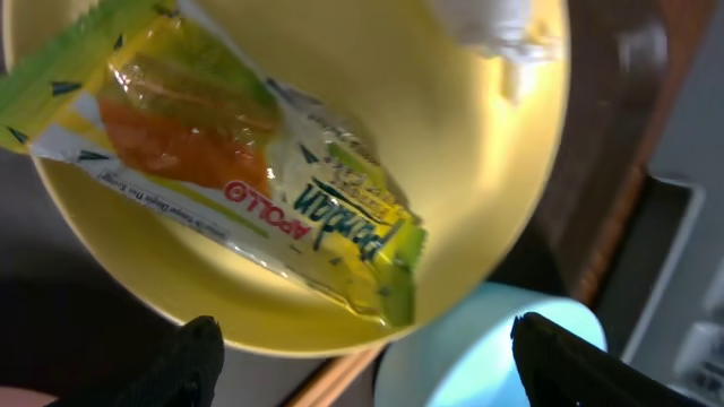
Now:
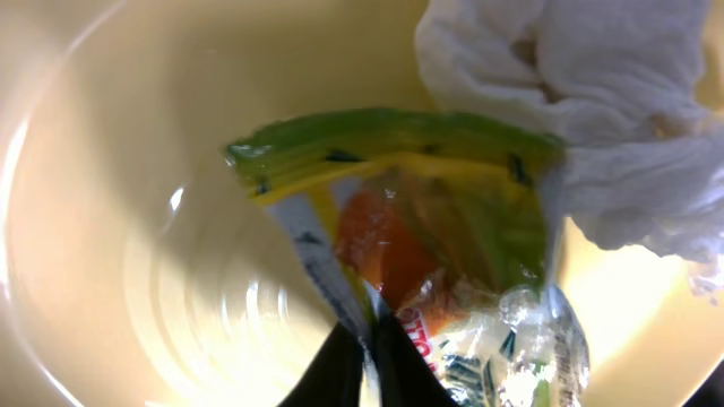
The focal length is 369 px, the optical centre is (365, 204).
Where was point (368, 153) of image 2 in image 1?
moved
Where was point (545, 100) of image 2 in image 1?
out of view
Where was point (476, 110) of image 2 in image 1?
out of view
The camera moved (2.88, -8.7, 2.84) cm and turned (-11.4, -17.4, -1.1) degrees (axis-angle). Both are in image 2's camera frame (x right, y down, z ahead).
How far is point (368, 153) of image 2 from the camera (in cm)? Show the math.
In image 1: it moved, so can't triangulate
Estimated depth ≈ 8.2 cm
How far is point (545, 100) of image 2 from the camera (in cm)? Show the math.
In image 1: out of view, so can't triangulate
Estimated depth ≈ 8.2 cm
